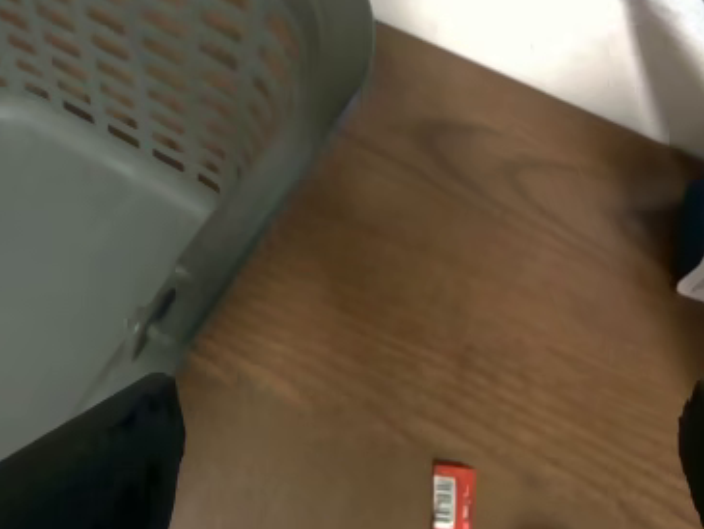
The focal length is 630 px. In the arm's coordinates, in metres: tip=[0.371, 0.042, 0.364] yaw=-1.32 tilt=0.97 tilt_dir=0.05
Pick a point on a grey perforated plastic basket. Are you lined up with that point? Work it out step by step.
Grey perforated plastic basket: at (89, 20)
Going straight down, the gripper lands at: (262, 490)
Error right in the picture ≈ -0.142 m
Error up in the picture ≈ 0.246 m
Picture right, in the arm's axes = (cos(yaw), sin(yaw)) = (cos(-1.32), sin(-1.32)) = (0.248, -0.969)
Picture up, in the arm's axes = (-sin(yaw), cos(yaw)) = (0.969, 0.248)
Move = error right × picture right + error up × picture up = -0.142 × (0.248, -0.969) + 0.246 × (0.969, 0.248) = (0.203, 0.199) m
Goal = tip + move = (0.371, 0.042) + (0.203, 0.199) = (0.574, 0.241) m
Distance to move = √(0.203² + 0.199²) = 0.284 m
Lined up (within 0.02 m)? 0.284 ≥ 0.02, so no
